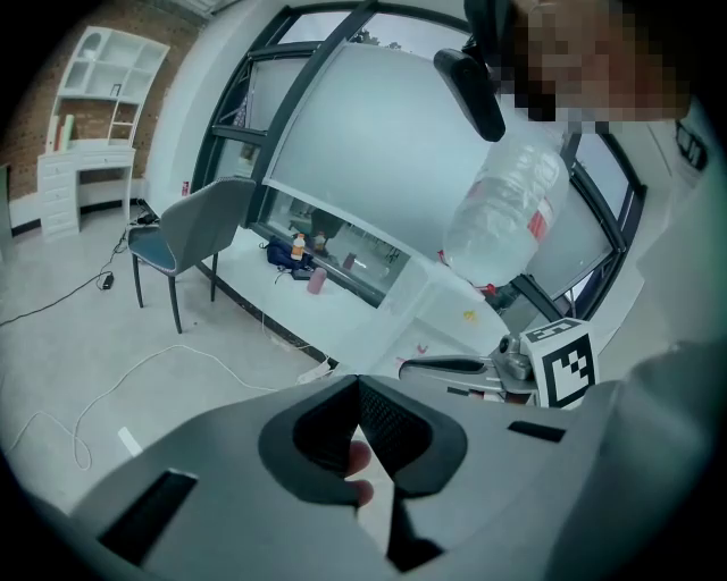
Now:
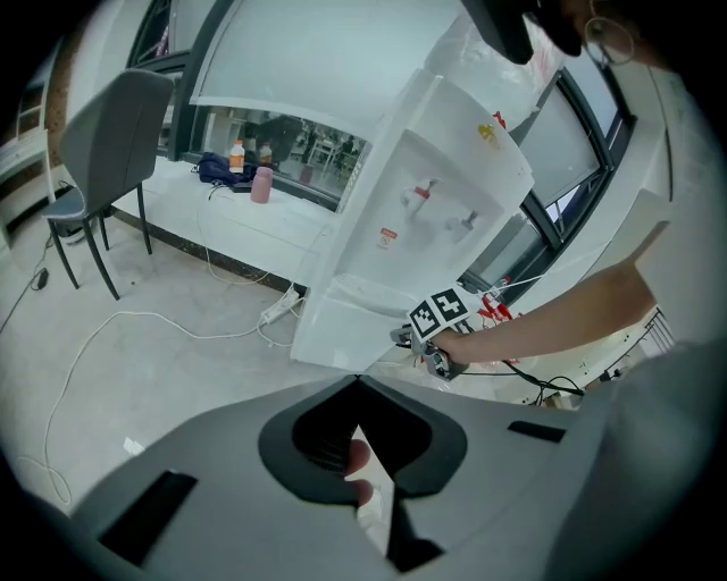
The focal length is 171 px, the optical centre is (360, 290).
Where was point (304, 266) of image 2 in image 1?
[341, 346]
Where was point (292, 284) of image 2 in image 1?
[327, 358]
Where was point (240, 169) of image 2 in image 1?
[299, 257]
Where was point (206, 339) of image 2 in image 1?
[253, 389]
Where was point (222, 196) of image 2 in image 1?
[284, 282]
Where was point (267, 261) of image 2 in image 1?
[311, 337]
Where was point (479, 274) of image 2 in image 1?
hidden
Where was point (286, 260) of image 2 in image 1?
[326, 340]
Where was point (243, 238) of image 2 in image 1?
[296, 316]
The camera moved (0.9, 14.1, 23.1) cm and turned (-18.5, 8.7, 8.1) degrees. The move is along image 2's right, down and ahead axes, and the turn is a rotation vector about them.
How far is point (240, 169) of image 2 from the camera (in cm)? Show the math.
Same point in image 1: (299, 257)
Lens distortion: too large to triangulate
Depth ≈ 63.5 cm
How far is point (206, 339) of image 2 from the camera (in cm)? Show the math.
Same point in image 1: (253, 389)
Lens distortion: too large to triangulate
Depth ≈ 50.9 cm
